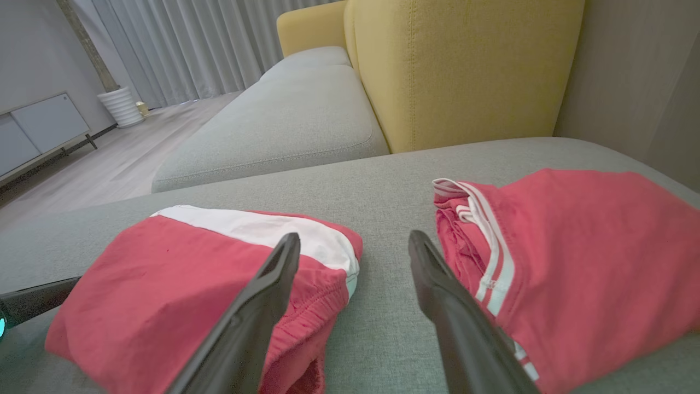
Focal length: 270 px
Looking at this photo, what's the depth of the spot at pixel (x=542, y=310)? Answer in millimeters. 153 millimetres
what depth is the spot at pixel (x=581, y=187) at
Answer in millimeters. 219 millimetres
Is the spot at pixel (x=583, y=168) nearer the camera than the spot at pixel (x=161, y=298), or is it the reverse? the spot at pixel (x=161, y=298)
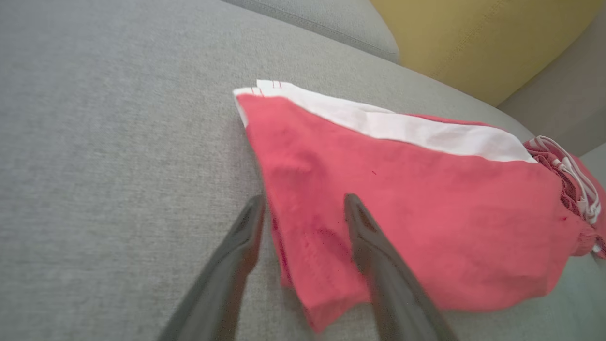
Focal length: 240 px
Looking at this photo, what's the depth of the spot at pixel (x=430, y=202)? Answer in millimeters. 164 millimetres
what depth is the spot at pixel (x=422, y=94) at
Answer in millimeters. 323 millimetres
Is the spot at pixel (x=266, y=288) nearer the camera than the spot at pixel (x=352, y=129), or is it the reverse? the spot at pixel (x=266, y=288)
